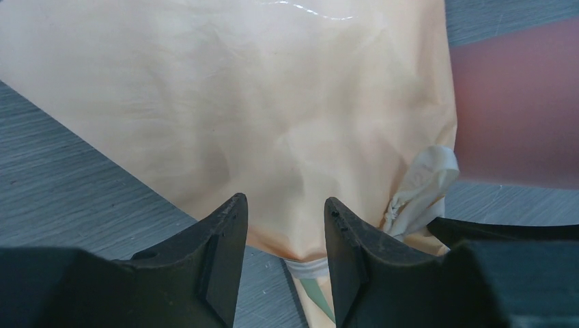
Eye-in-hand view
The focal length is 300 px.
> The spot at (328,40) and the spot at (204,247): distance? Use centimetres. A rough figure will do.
15 centimeters
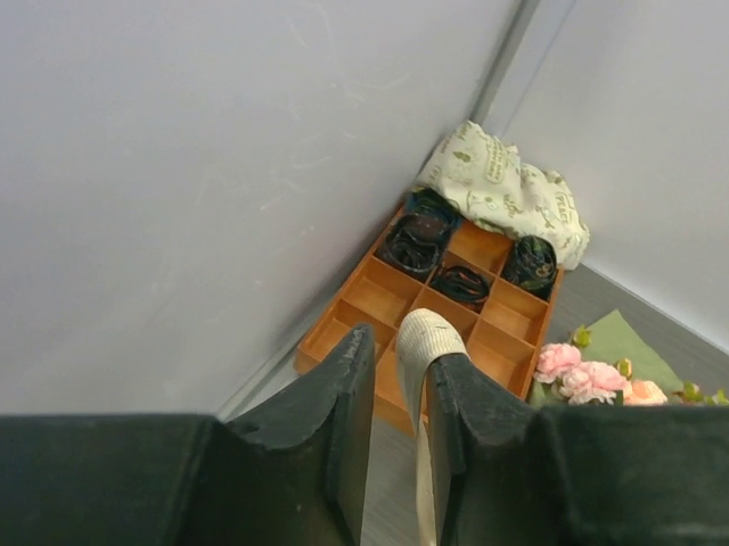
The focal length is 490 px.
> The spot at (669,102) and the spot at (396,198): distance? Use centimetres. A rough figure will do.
40 centimeters
